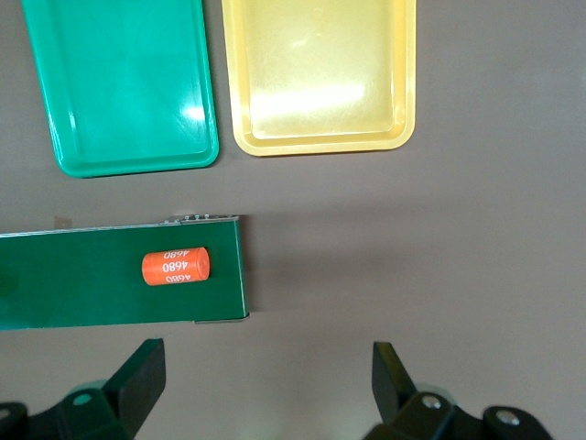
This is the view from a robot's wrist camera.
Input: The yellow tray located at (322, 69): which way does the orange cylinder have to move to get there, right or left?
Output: Right
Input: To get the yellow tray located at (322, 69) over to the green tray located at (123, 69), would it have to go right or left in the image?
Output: Left
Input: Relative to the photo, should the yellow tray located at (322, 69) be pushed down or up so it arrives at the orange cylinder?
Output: Down
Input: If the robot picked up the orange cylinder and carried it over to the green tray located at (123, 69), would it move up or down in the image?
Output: Up
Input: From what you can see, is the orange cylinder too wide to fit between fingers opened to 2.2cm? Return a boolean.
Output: True
